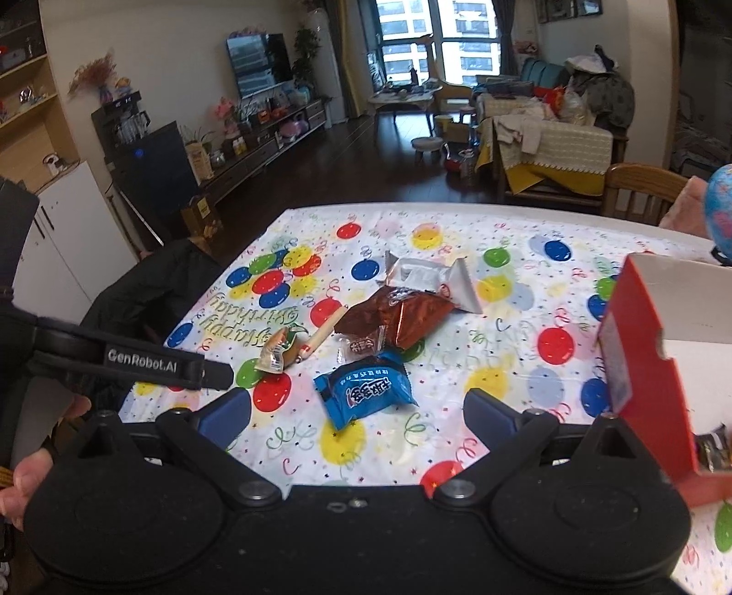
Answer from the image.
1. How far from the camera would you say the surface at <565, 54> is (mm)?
About 2004 mm.
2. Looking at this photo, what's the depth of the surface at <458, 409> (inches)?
Its depth is about 11.3 in.
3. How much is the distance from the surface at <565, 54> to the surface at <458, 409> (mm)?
Straight line: 3488 mm.
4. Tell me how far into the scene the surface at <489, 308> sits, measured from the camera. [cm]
Its depth is about 36.8 cm.
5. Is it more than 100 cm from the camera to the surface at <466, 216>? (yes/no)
No.
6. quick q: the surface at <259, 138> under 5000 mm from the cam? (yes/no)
Yes.
